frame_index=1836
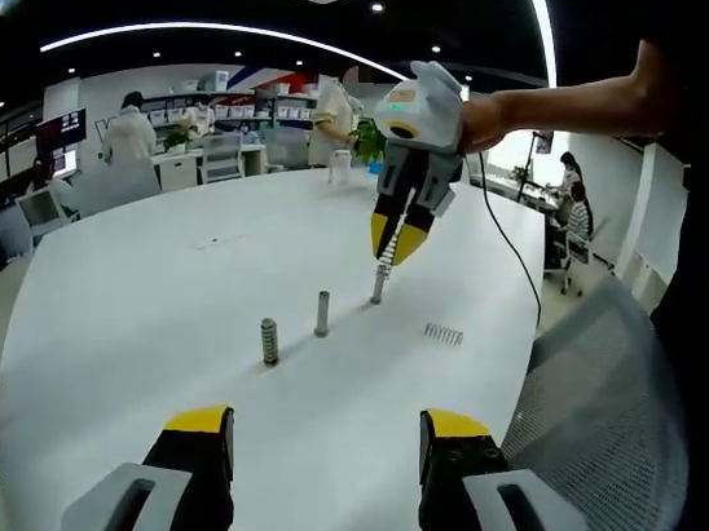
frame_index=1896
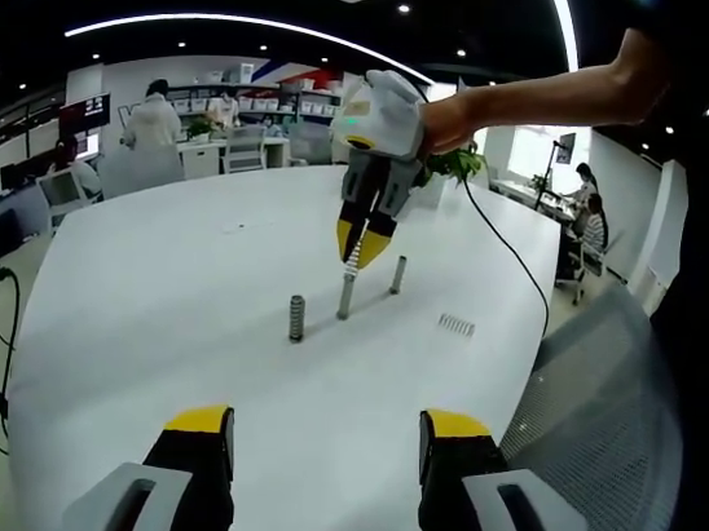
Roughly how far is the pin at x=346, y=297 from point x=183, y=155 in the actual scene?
295.2 centimeters
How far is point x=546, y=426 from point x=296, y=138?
282.4 centimeters
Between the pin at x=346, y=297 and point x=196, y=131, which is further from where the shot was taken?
point x=196, y=131
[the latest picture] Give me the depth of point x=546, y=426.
24.9 centimeters
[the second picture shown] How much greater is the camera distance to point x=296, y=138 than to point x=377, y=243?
221.6 centimeters
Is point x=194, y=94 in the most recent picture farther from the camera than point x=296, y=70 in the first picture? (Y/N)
N
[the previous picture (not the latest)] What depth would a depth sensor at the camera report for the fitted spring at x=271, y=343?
25.0 centimeters
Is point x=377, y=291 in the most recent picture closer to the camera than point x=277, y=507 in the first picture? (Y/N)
N
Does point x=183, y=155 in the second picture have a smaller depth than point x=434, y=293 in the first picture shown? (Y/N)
N
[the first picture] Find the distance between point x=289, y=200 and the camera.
82.2 centimeters
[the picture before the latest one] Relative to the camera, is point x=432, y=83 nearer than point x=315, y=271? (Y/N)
Y
